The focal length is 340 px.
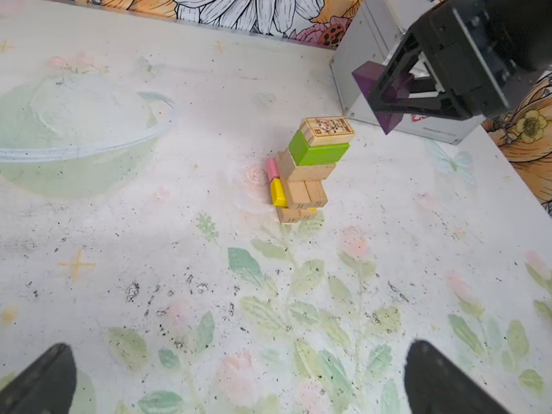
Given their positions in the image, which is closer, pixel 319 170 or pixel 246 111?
pixel 319 170

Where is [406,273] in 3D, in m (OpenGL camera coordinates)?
(0.169, -0.079, -0.481)

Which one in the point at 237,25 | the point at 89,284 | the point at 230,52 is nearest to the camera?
the point at 89,284

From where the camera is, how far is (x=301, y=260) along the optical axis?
42.8 centimetres

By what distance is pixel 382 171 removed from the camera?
574mm

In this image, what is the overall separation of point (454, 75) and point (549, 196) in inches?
28.11

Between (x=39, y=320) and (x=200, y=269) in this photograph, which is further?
(x=200, y=269)

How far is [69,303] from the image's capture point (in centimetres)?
30.8

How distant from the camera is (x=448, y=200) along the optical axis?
0.60m

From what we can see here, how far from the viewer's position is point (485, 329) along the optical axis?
0.48m

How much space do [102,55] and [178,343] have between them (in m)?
0.40

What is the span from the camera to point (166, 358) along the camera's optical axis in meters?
0.32

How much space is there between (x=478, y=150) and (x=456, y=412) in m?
0.75

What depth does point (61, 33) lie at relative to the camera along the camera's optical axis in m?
0.47

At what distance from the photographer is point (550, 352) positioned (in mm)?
507

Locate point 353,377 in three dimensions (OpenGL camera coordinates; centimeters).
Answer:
(7.7, -16.2, -38.1)

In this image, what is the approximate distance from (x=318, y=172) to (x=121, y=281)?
250mm

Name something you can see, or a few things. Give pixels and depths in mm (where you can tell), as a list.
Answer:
- dark purple block [374,88]: 273 mm
- lime-green block [319,152]: 391 mm
- silver metal case [374,51]
